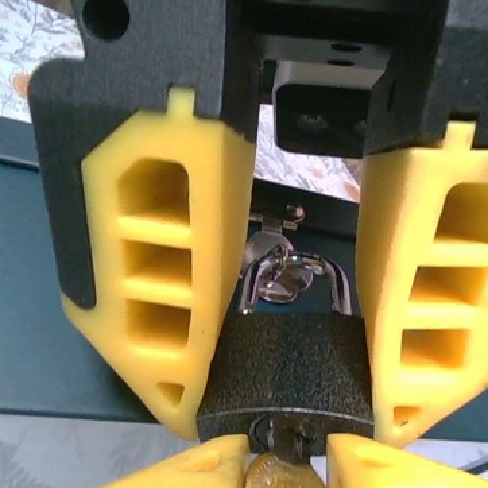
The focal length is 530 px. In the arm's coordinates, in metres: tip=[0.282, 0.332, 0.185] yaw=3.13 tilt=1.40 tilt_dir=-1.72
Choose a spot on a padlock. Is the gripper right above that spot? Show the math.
Padlock: pixel (297, 367)
Where the gripper would land: (291, 460)
Gap right in the image ≈ -0.006 m
Gap up in the image ≈ 0.013 m
Image right, in the arm's axes = (cos(yaw), sin(yaw)) = (cos(3.13), sin(3.13)) = (-1.000, 0.012)
Image up, in the arm's axes = (-sin(yaw), cos(yaw)) = (-0.012, -1.000)
Move = gap right × image right + gap up × image up = -0.006 × (-1.000, 0.012) + 0.013 × (-0.012, -1.000) = (0.006, -0.013) m
Target = tip + move = (0.282, 0.332) + (0.006, -0.013) = (0.288, 0.319) m
Distance to move = √(0.006² + (-0.013)²) = 0.014 m
Lined up (within 0.02 m)? 0.014 < 0.02, so yes
